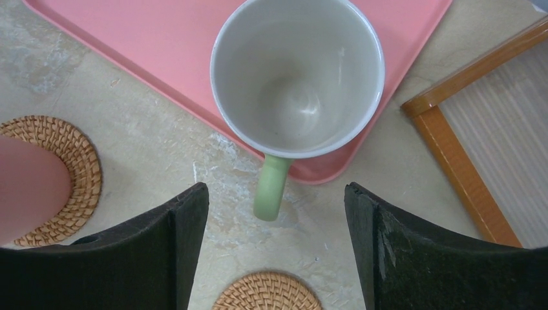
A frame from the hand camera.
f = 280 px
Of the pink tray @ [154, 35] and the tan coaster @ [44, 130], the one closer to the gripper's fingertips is the pink tray.
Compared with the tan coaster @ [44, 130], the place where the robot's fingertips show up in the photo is lower.
